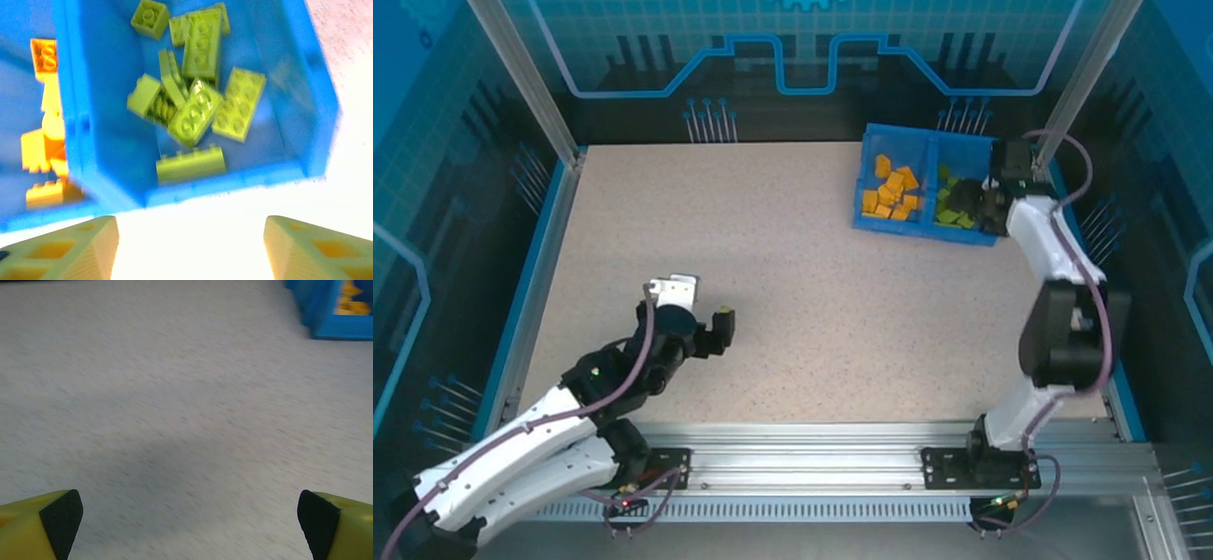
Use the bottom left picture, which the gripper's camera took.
### How far forward must the end effector still travel before its fingertips come level with the bin @ (326,315)?
34.4 cm more.

### what in-plane offset gets the end effector aligned with the bin @ (326,315) in the wrist cam view
I'd say 22.3 cm to the right and 5.8 cm up.

